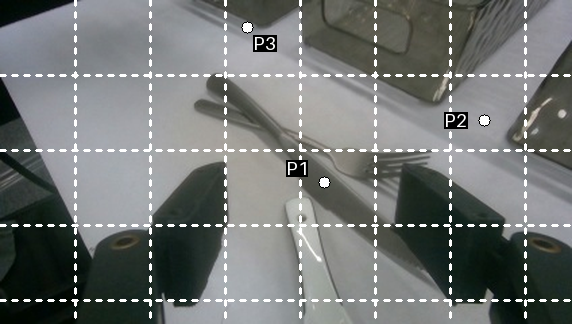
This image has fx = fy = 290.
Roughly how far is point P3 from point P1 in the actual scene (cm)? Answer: 22.5
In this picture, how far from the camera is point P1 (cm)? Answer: 19.6
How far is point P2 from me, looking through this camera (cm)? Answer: 21.6
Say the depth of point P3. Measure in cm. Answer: 33.1
